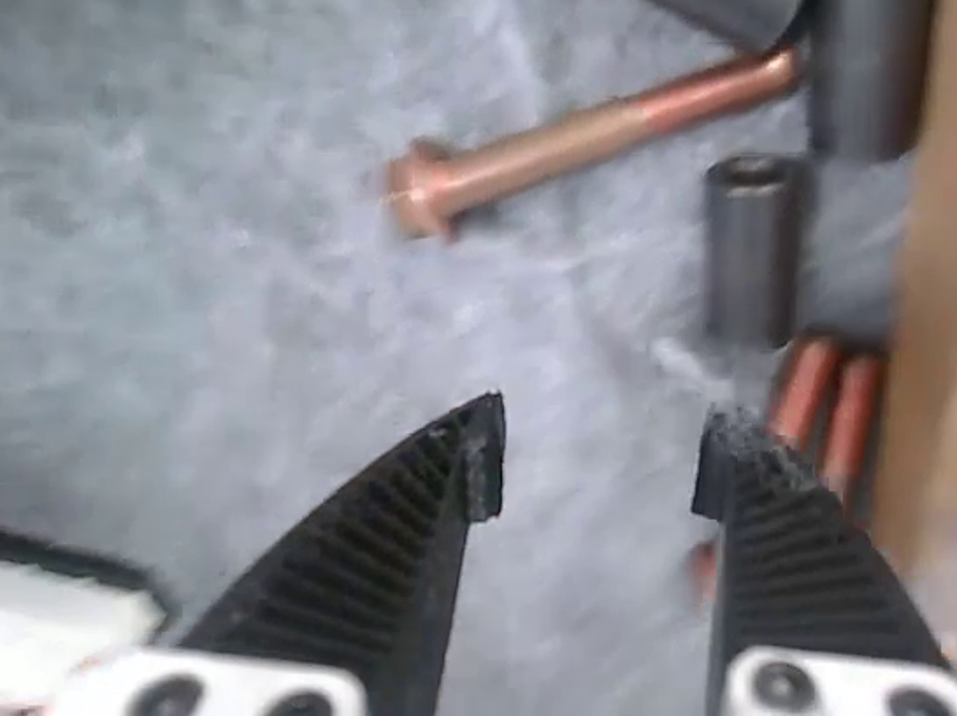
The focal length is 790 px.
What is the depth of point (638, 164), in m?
0.160
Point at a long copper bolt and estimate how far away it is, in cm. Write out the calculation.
Position in the image: (587, 139)
Opposite edges: (390, 205), (745, 57)
Size in pixels = sqrt((745 - 390)^2 + (205 - 57)^2) = 385 px
Real size ≈ 7.5 cm
Depth = focal length * real size / size in pixels = 790 * 7.5 / 385 = 15.4 cm
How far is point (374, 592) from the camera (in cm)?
8.8
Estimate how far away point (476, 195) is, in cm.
15.8
